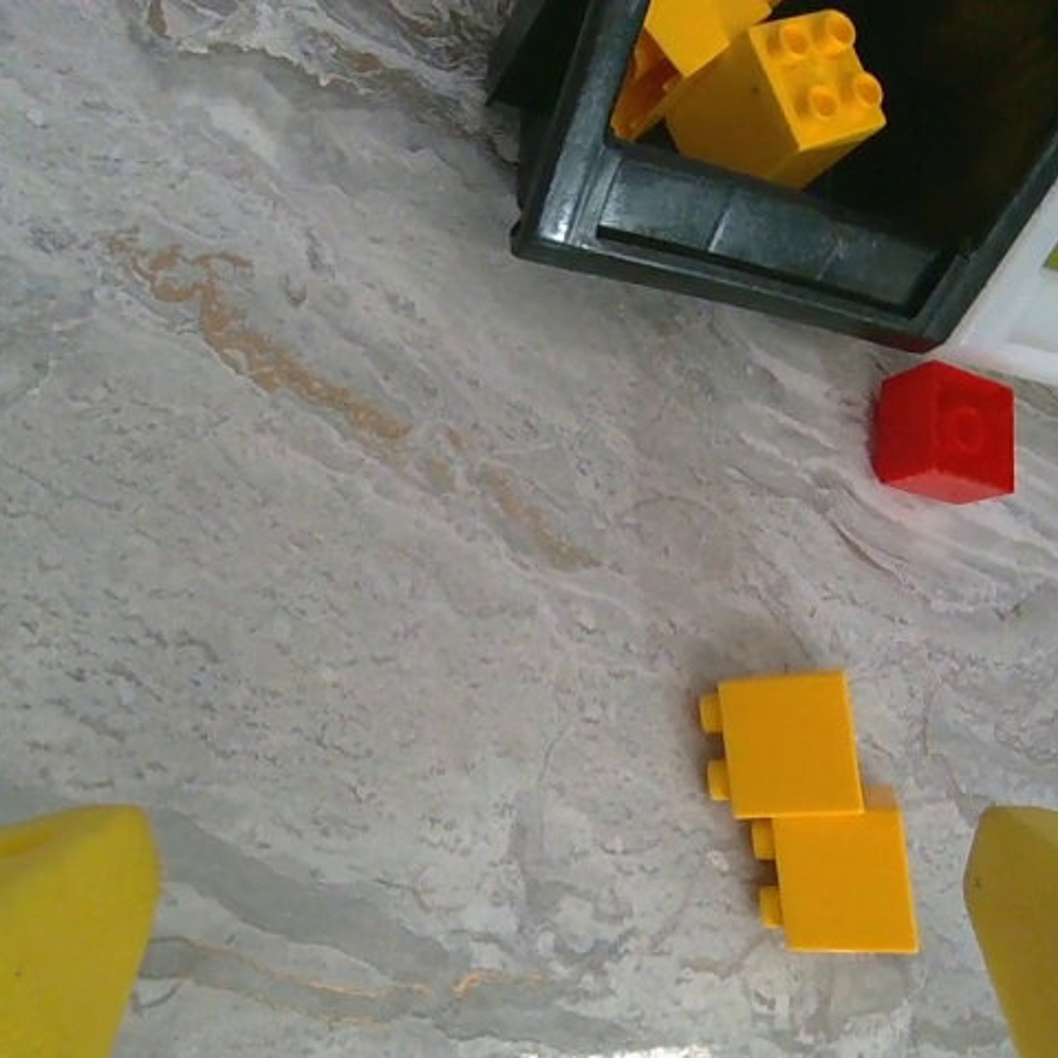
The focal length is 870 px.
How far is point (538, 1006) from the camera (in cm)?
18.6
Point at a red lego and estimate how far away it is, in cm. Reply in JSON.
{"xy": [942, 441], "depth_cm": 23.2}
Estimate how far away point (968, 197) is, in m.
0.20
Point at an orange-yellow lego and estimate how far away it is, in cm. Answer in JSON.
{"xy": [785, 100], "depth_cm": 20.2}
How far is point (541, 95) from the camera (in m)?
0.21
